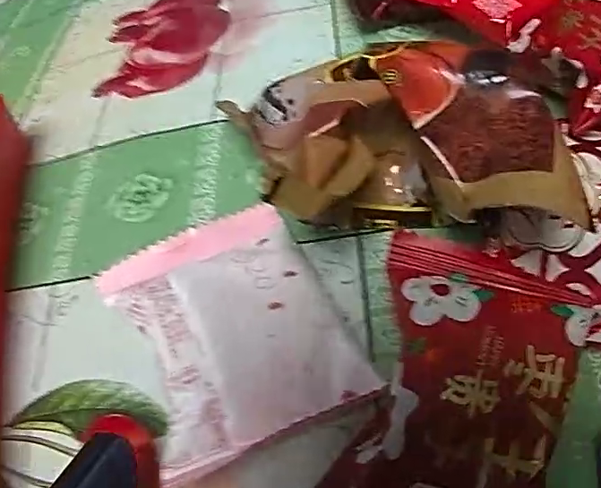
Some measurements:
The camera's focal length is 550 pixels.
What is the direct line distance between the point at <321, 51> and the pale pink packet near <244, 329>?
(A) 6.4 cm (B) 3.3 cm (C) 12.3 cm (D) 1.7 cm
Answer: (C)
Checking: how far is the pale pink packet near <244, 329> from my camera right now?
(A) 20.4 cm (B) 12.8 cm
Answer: (B)
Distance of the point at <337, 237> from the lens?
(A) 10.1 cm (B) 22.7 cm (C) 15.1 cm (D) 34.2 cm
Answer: (C)
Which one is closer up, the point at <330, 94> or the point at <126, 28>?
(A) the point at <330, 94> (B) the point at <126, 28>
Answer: (A)
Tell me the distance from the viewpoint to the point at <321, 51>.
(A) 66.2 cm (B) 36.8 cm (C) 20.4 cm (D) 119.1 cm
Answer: (C)
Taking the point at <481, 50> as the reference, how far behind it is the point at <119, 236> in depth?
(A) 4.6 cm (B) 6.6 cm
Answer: (A)
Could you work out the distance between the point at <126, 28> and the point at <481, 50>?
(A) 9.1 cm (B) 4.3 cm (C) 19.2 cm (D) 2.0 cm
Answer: (C)
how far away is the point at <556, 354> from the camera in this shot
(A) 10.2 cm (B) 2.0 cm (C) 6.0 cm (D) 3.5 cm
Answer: (A)
